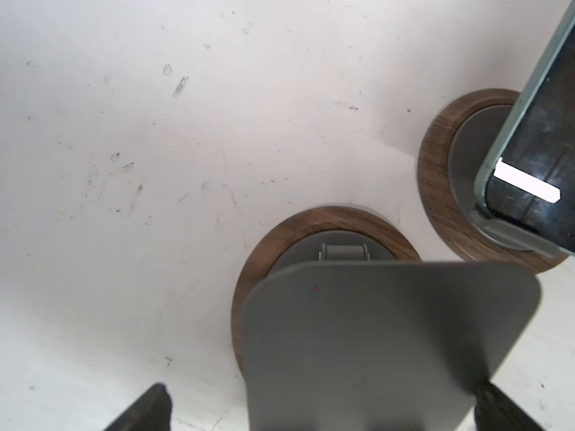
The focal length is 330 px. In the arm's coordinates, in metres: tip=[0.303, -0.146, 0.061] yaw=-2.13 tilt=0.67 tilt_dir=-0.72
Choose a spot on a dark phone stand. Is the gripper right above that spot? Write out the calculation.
Dark phone stand: at (377, 344)
Spot straight below the gripper: (317, 400)
Error right in the picture ≈ 0.011 m
Error up in the picture ≈ 0.018 m
Picture right, in the arm's axes = (cos(yaw), sin(yaw)) = (cos(-2.13), sin(-2.13)) = (-0.531, -0.848)
Picture up, in the arm's axes = (-sin(yaw), cos(yaw)) = (0.848, -0.531)
Move = error right × picture right + error up × picture up = 0.011 × (-0.531, -0.848) + 0.018 × (0.848, -0.531) = (0.009, -0.019) m
Goal = tip + move = (0.303, -0.146) + (0.009, -0.019) = (0.312, -0.165) m
Distance to move = √(0.009² + (-0.019)²) = 0.021 m
Lined up (within 0.02 m)? 0.021 ≥ 0.02, so no
